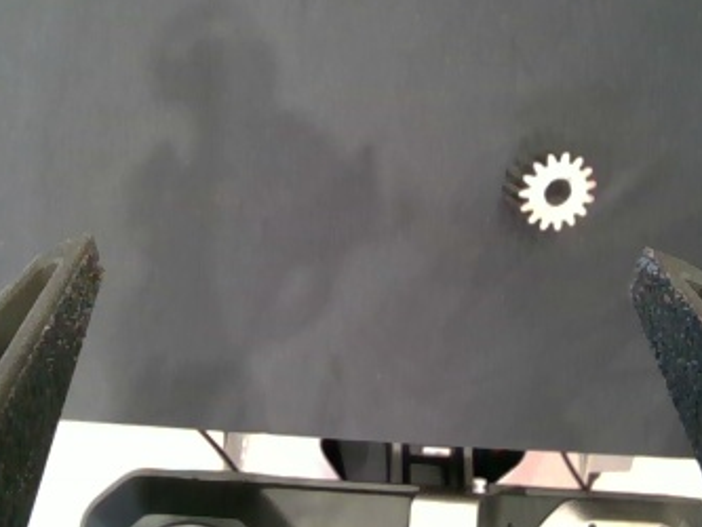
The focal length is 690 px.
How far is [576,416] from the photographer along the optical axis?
1.474 feet

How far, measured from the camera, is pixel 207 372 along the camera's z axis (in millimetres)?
402

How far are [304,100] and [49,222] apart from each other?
0.151 m

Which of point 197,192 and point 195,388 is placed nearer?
point 197,192

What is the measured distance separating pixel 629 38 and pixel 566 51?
3.5cm

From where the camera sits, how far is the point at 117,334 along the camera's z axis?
1.266 ft

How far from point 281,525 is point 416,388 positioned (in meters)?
0.147

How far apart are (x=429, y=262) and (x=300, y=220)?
0.260 ft

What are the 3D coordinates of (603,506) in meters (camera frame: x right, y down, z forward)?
(0.201, 0.194, 0.550)

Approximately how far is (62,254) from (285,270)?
273 mm

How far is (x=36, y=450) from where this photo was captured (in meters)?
0.095

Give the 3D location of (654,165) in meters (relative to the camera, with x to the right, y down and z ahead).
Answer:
(0.173, -0.056, 0.402)

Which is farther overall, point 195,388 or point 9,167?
point 195,388

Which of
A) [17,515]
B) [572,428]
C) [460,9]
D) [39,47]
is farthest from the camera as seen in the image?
[572,428]

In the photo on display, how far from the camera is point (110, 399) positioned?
39.8cm

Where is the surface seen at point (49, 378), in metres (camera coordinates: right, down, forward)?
(-0.046, 0.017, 0.101)

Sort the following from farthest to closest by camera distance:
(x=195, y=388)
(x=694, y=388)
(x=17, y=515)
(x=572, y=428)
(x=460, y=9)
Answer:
(x=572, y=428) → (x=195, y=388) → (x=460, y=9) → (x=694, y=388) → (x=17, y=515)

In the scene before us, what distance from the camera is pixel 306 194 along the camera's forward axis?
0.377 meters

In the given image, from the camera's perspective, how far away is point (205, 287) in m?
0.386

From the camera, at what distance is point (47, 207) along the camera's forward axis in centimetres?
35.7

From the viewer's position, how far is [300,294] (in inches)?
15.57

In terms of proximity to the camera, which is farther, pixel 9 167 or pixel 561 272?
pixel 561 272

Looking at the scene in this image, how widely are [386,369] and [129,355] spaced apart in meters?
0.154
